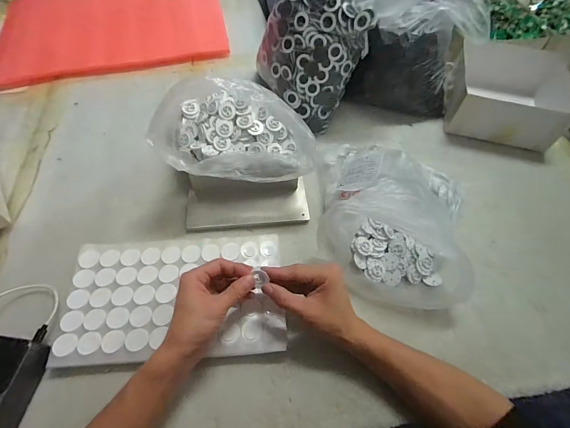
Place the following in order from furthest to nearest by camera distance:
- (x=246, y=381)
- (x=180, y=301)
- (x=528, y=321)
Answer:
1. (x=528, y=321)
2. (x=246, y=381)
3. (x=180, y=301)

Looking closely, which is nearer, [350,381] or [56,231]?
[350,381]

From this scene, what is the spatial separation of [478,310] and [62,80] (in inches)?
36.14

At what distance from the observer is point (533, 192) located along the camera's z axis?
1.933 feet

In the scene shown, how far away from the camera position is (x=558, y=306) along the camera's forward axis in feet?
1.50

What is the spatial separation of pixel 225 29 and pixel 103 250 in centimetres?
65.1

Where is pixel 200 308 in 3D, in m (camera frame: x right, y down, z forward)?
(-0.093, 0.103, 0.341)

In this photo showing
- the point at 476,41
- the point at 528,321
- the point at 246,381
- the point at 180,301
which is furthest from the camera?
the point at 476,41

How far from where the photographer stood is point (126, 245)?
462 mm

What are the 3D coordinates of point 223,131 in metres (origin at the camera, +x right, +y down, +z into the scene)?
(-0.097, -0.129, 0.487)

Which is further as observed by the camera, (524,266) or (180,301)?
(524,266)

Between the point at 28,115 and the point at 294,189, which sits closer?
the point at 294,189

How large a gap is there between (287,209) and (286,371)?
0.800 ft

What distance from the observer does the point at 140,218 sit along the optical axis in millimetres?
510

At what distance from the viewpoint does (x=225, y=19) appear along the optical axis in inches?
33.98

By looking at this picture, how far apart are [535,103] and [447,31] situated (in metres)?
0.29

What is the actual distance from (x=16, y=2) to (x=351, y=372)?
3.964ft

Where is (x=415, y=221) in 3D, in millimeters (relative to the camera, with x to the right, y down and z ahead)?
(162, 10, 388)

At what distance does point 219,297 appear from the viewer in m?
0.35

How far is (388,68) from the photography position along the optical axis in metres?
0.59

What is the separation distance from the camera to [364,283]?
45.5 cm

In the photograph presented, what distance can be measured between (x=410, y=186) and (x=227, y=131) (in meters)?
0.28

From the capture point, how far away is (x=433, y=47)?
56.6cm
